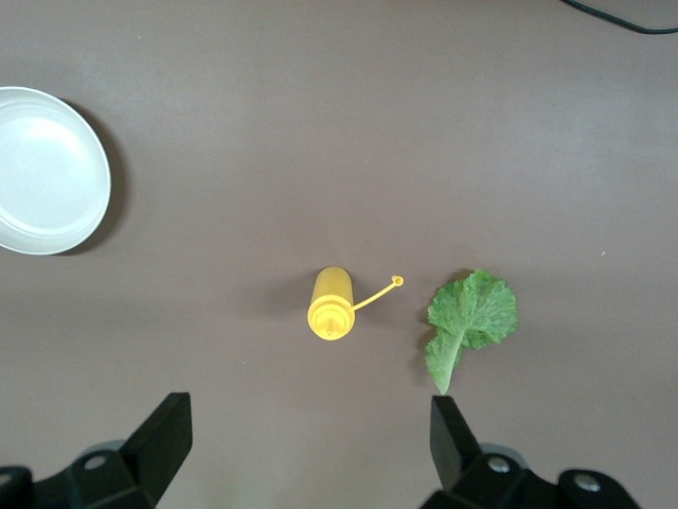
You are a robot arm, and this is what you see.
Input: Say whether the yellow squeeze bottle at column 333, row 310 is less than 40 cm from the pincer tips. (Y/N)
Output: Y.
